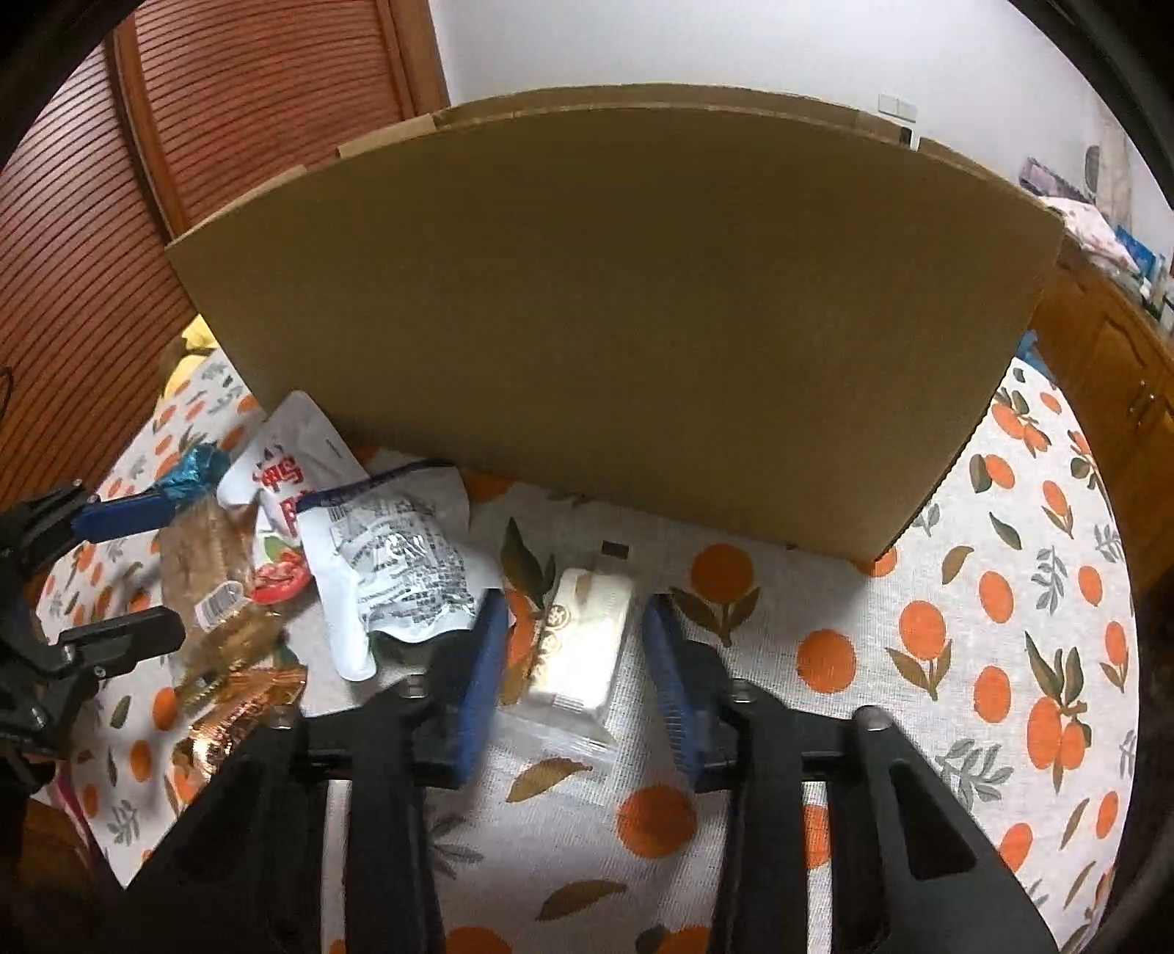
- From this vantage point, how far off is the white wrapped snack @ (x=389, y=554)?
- Relative to the camera, the white wrapped snack @ (x=389, y=554) sits at a depth of 13.0 cm.
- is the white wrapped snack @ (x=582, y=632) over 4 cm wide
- no
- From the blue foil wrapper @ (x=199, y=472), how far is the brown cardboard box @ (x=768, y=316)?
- In the real scene, the blue foil wrapper @ (x=199, y=472) and the brown cardboard box @ (x=768, y=316) are separated by 25.0 cm, point to point.
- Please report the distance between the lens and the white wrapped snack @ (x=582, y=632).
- The white wrapped snack @ (x=582, y=632) appears at a camera distance of 11.6 cm.
